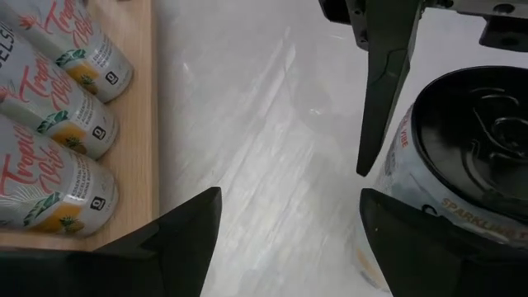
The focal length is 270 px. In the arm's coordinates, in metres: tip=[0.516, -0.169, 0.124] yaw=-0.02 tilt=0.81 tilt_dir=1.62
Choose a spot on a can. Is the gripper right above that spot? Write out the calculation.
Can: at (54, 23)
Going straight down, the gripper lands at: (289, 239)
Error right in the picture ≈ -0.147 m
Error up in the picture ≈ 0.117 m
Picture right, in the arm's axes = (cos(yaw), sin(yaw)) = (cos(-0.02), sin(-0.02)) = (1.000, -0.020)
Picture up, in the arm's axes = (-sin(yaw), cos(yaw)) = (0.020, 1.000)
Move = error right · picture right + error up · picture up = -0.147 · (1.000, -0.020) + 0.117 · (0.020, 1.000) = (-0.145, 0.120) m
New position = tip + move = (0.516, -0.169) + (-0.145, 0.120) = (0.371, -0.049) m
Distance to move = √((-0.145)² + 0.120²) = 0.188 m
Lined up (within 0.02 m)? 0.188 ≥ 0.02, so no
